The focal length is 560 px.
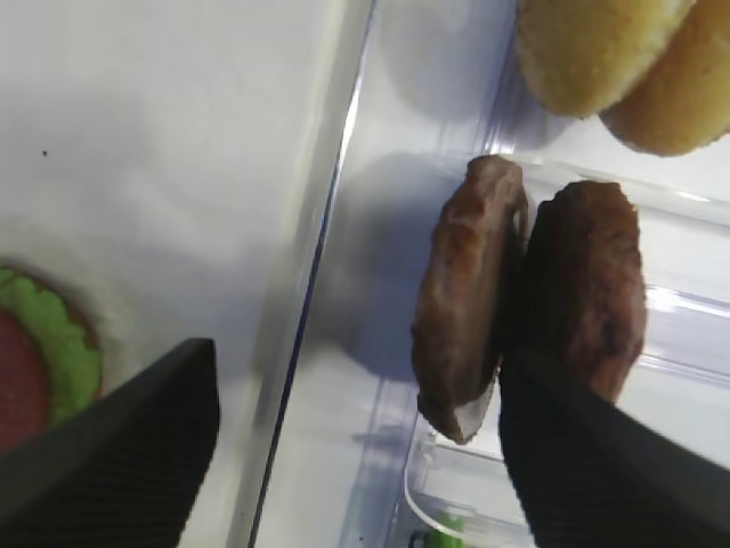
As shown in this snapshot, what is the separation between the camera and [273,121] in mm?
229

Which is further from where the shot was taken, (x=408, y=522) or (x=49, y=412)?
(x=408, y=522)

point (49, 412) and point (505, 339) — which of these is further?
point (49, 412)

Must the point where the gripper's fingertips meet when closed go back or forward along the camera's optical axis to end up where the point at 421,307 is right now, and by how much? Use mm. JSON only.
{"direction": "forward", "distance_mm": 26}

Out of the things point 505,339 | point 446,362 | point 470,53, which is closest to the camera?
point 446,362

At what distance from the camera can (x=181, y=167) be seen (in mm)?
234

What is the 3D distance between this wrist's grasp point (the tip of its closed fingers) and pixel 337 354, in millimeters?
121

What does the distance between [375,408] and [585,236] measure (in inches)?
5.11

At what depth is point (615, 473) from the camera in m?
0.073

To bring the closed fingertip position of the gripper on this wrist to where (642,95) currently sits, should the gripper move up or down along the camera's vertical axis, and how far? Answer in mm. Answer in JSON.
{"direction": "up", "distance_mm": 68}

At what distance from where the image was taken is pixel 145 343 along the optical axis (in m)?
0.245

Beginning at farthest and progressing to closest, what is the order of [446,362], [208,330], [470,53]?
[208,330] > [470,53] > [446,362]

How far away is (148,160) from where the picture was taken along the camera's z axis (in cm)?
23.5

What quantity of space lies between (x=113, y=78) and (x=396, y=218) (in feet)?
0.428

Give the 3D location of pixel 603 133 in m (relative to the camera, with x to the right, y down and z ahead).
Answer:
(0.094, -0.049, 0.222)

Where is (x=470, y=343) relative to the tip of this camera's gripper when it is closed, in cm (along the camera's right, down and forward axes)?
(2.9, -0.1, 3.1)

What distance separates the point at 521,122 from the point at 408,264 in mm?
73

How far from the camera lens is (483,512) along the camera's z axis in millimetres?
245

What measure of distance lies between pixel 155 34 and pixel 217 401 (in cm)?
17.1

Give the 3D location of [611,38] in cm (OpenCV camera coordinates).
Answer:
(5.6, -5.0, 13.0)

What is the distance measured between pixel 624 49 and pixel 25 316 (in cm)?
22.8

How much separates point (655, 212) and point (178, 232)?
196mm

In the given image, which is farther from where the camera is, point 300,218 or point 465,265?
point 300,218

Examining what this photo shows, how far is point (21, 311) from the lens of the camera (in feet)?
0.733

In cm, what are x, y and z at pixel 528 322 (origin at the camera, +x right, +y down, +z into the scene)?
(4.8, 2.0, 16.8)

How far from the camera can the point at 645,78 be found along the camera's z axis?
144mm

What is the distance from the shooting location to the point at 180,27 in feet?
0.747
